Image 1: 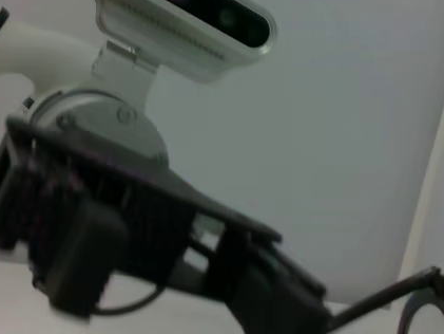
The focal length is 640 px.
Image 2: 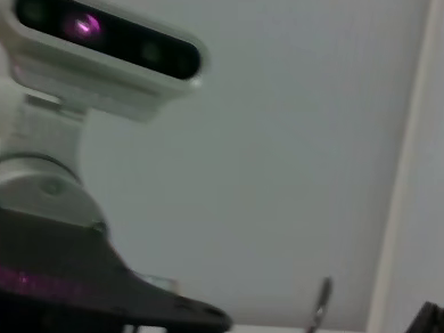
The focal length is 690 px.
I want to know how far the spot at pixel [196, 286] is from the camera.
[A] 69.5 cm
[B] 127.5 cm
A

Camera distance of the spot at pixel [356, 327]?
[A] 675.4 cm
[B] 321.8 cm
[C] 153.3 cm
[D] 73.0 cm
D

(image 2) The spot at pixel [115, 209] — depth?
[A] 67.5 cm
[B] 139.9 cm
A

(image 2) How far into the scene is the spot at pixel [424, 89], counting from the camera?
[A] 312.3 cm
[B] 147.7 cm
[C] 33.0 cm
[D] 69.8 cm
D

